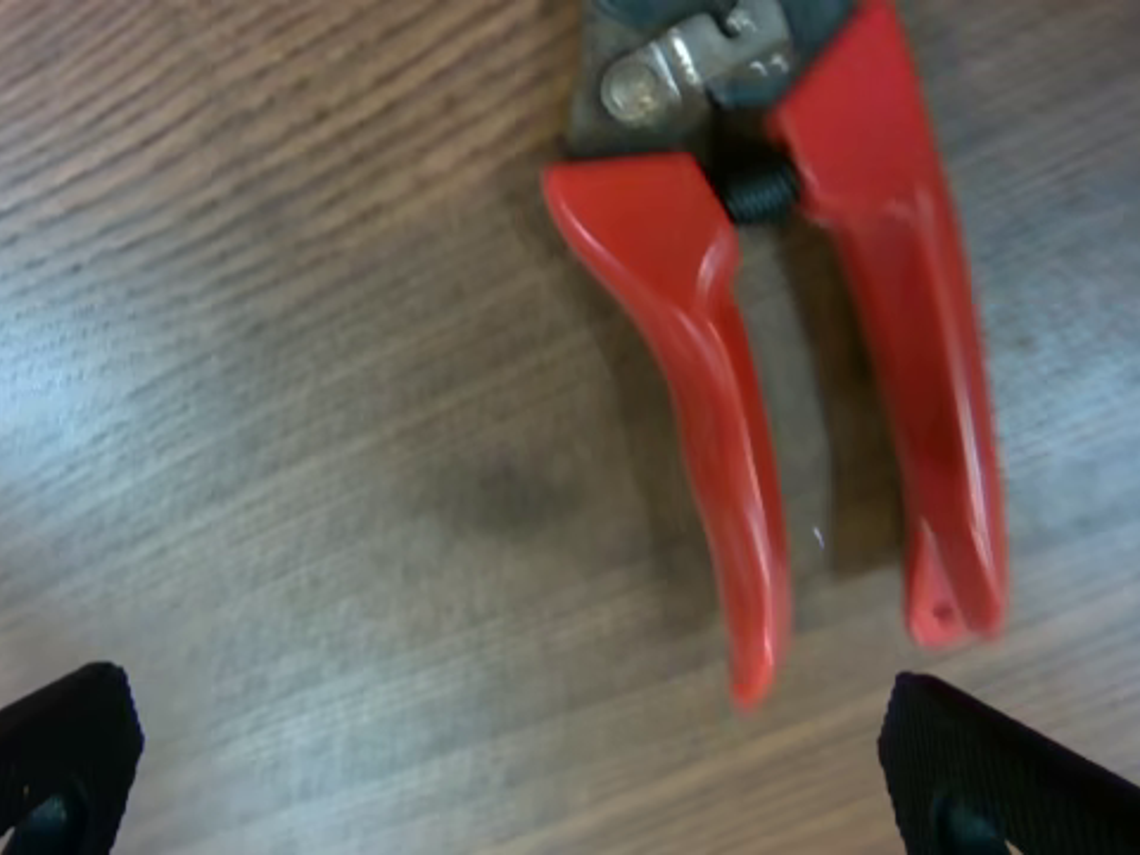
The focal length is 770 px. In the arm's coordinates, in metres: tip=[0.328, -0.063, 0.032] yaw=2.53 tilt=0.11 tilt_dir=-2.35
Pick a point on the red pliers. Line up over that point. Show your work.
Red pliers: at (796, 62)
Spot straight below the gripper: (504, 535)
Gap right in the image ≈ 0.038 m
Gap up in the image ≈ 0.077 m
Image right, in the arm's axes = (cos(yaw), sin(yaw)) = (cos(2.53), sin(2.53)) = (-0.819, 0.574)
Image up, in the arm's axes = (-sin(yaw), cos(yaw)) = (-0.574, -0.819)
Move = gap right * image right + gap up * image up = 0.038 * (-0.819, 0.574) + 0.077 * (-0.574, -0.819) = (-0.075, -0.041) m
New position = tip + move = (0.328, -0.063) + (-0.075, -0.041) = (0.253, -0.104) m
Length of the move = sqrt((-0.075)^2 + (-0.041)^2) = 0.085 m
Lined up before the move (within 0.02 m)? 0.085 >= 0.02, so no
